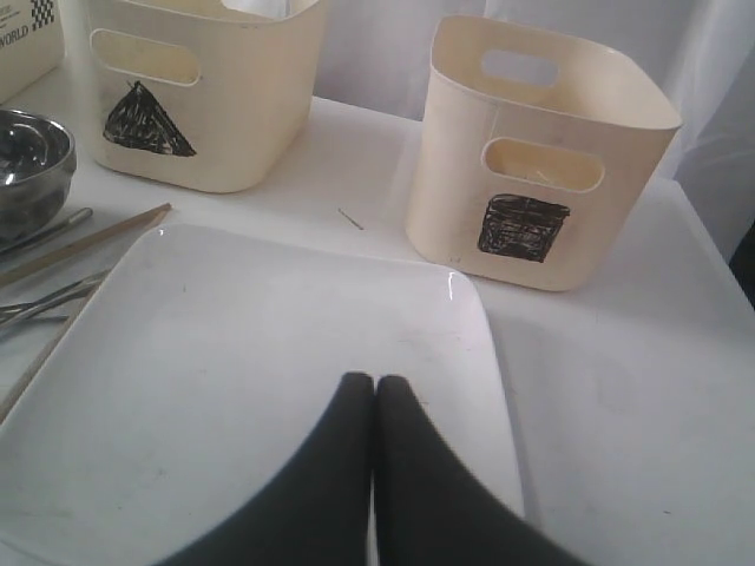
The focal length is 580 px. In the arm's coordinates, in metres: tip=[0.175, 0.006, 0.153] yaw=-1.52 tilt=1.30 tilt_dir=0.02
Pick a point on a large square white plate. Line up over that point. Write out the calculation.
Large square white plate: at (235, 342)
Spot straight below the gripper: below the image
Gap right in the image ≈ -0.055 m
Gap up in the image ≈ 0.133 m
Image right, in the arm's axes = (cos(yaw), sin(yaw)) = (cos(-1.52), sin(-1.52)) = (0.051, -0.999)
Image up, in the arm's axes = (-sin(yaw), cos(yaw)) = (0.999, 0.051)
Move = gap right × image right + gap up × image up = -0.055 × (0.051, -0.999) + 0.133 × (0.999, 0.051) = (0.130, 0.062) m
New position = tip + move = (0.175, 0.006) + (0.130, 0.062) = (0.305, 0.068) m
Distance to move = √(0.130² + 0.062²) = 0.144 m
Lined up to begin with (within 0.02 m)? 0.144 ≥ 0.02, so no
